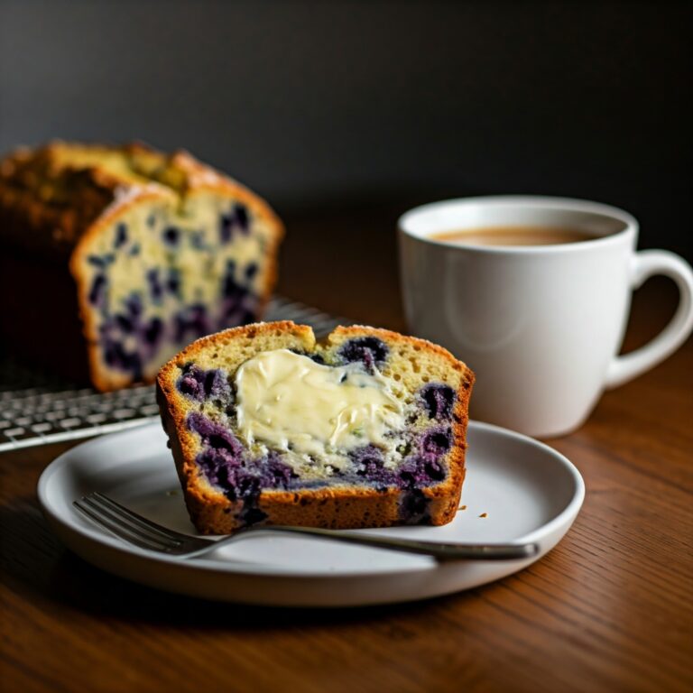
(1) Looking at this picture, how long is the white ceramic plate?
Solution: 16.8 centimetres
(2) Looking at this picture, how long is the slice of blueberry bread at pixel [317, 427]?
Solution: 10.0 centimetres
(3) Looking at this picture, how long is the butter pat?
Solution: 5.6 centimetres
